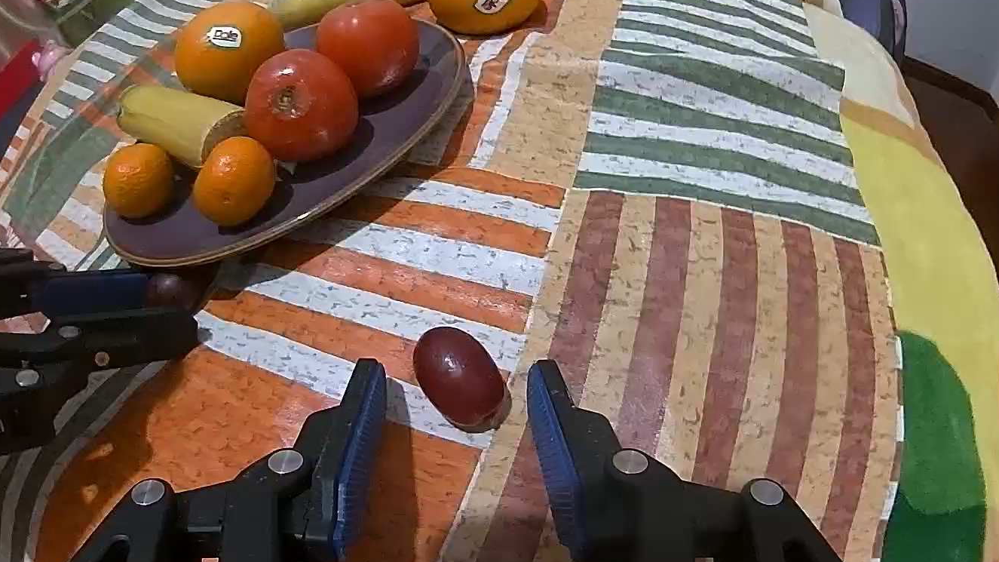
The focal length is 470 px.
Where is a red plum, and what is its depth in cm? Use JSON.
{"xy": [459, 377], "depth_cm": 11.2}
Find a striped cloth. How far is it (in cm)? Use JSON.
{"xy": [715, 185], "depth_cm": 15.4}
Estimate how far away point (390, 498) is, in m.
0.106
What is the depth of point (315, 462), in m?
0.078
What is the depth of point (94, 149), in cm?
26.2
